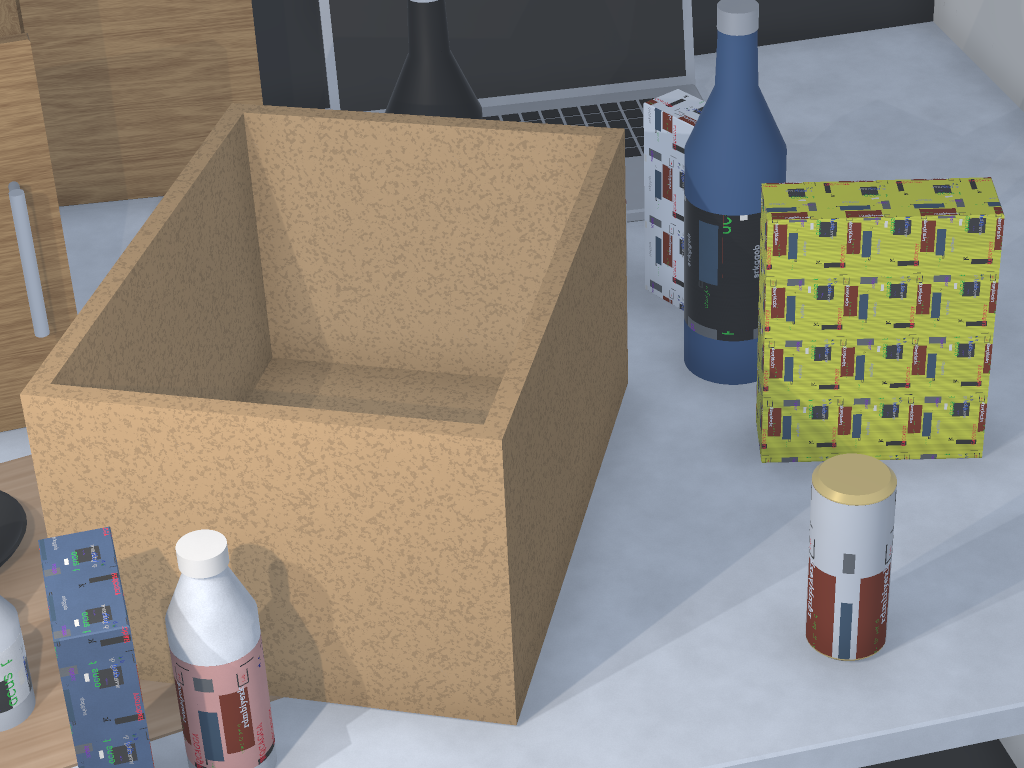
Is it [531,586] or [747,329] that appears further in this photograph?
[747,329]

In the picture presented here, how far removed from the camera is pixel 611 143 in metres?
1.593

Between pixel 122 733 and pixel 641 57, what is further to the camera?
pixel 641 57

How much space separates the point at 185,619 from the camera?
4.285ft

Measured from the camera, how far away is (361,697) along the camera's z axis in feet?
4.674

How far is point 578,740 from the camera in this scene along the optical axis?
139.8 centimetres

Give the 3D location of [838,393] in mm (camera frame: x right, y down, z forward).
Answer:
(235, 7, 1603)

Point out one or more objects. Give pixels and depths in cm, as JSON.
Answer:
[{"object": "can", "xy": [850, 556], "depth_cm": 139.8}]

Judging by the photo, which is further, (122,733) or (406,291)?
(406,291)

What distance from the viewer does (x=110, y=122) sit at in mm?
1972

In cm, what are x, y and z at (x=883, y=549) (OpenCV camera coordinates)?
(23.4, 10.4, 140.3)

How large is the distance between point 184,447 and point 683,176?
565mm

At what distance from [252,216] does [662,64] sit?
0.582 meters

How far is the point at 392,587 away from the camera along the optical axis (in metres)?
1.368

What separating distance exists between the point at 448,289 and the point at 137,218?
41.2cm

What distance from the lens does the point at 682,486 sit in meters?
1.619

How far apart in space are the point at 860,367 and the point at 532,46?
0.646 metres

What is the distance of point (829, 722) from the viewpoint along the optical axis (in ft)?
4.600
